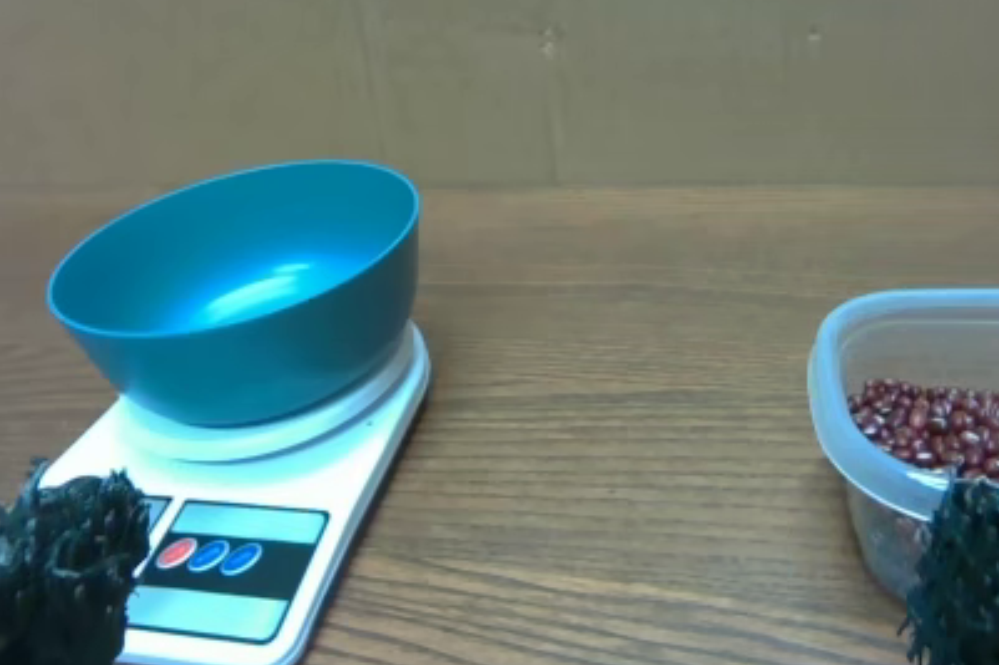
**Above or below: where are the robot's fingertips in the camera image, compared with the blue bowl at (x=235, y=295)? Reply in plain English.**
The robot's fingertips appear below the blue bowl at (x=235, y=295) in the camera image.

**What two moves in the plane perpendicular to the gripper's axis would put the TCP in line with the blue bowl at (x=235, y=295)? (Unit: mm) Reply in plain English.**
To line the gripper up with the blue bowl at (x=235, y=295) in its own frame, it should move 169 millimeters left and 145 millimeters down.

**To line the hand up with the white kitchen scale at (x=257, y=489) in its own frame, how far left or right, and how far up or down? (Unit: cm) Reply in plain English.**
To center the white kitchen scale at (x=257, y=489) on the tool axis, the gripper moves 12.0 centimeters left and 16.9 centimeters down.

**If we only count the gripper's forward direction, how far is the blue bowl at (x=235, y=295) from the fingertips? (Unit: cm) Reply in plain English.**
In the gripper's forward direction, the gap from the tips to the blue bowl at (x=235, y=295) measures 31.1 centimeters.

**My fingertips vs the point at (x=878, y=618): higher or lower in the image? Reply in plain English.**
In the image, the fingertips appear higher than the point at (x=878, y=618).

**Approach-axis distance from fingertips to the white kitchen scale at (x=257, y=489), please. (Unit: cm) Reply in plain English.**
To be level with the white kitchen scale at (x=257, y=489), the gripper must still advance 18.8 centimeters.

